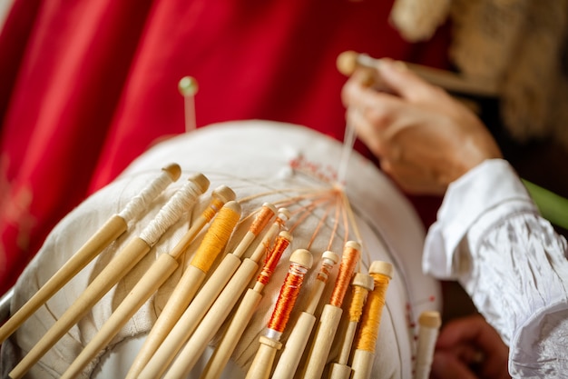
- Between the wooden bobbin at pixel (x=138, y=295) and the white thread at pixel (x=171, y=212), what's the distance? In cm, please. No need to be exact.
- about 4 centimetres
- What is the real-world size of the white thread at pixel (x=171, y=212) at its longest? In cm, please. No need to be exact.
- about 3 centimetres
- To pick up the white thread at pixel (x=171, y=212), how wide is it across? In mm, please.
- about 9 millimetres
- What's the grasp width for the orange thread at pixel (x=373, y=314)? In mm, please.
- about 8 millimetres
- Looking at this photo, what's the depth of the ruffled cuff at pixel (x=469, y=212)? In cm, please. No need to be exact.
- about 42 centimetres
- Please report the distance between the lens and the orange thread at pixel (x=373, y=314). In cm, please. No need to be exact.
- about 34 centimetres
